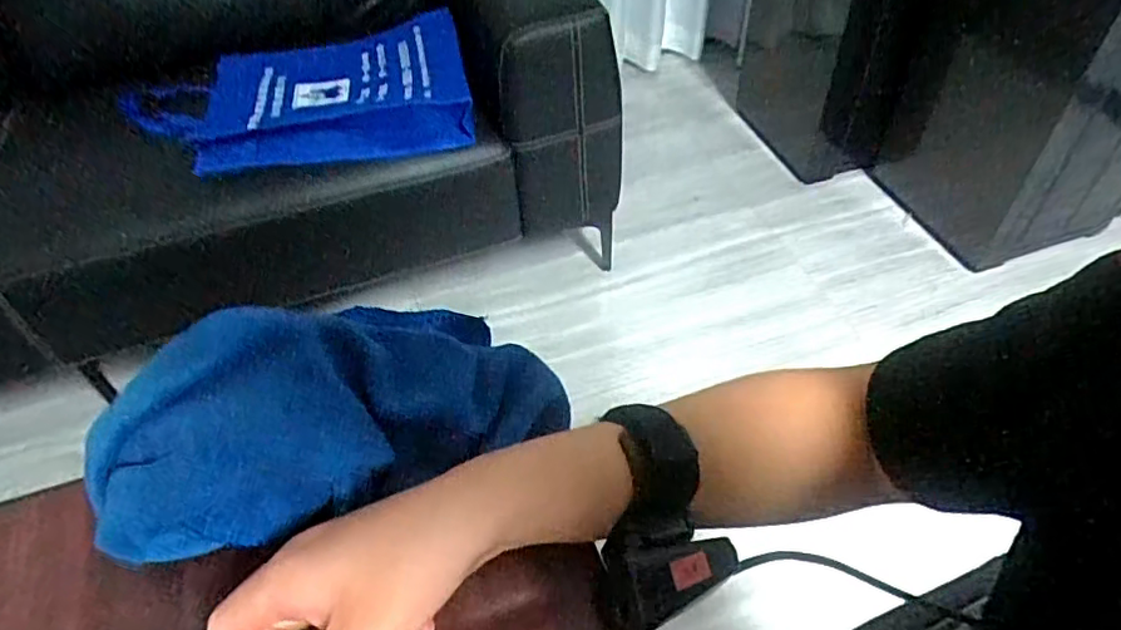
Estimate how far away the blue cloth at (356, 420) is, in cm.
35.1
